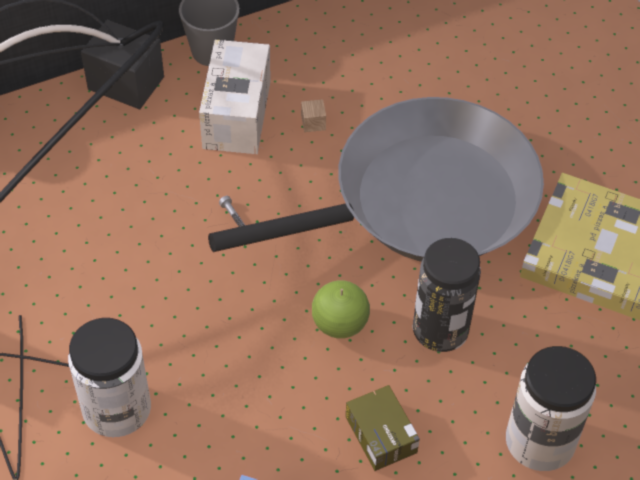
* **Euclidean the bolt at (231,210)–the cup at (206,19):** 29 centimetres
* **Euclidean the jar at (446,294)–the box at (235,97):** 39 centimetres
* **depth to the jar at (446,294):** 141 centimetres
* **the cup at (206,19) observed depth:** 175 centimetres
